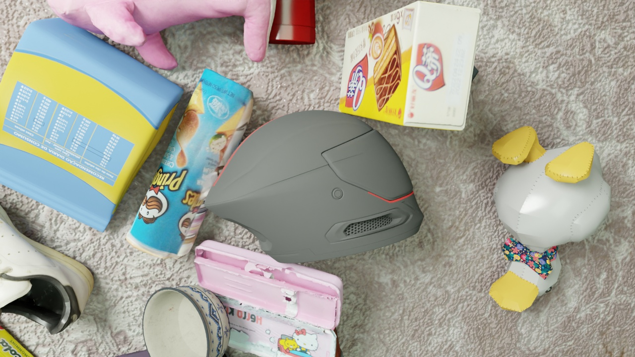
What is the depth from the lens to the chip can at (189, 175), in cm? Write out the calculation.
Opposite edges: (233, 81), (153, 255)
Real span across the view ≈ 23.6 cm
Span in the image = sqrt((233 - 153)^2 + (255 - 81)^2) = 192 px
Focal length ≈ 460 px
Distance = focal length * real span / span in the image = 460 * 23.6 / 192 = 56.5 cm
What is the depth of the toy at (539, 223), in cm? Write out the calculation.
Opposite edges: (526, 125), (523, 310)
Real span across the view ≈ 26.3 cm
Span in the image = sqrt((526 - 523)^2 + (310 - 125)^2) = 185 px
Distance = focal length * real span / span in the image = 460 * 26.3 / 185 = 65.4 cm
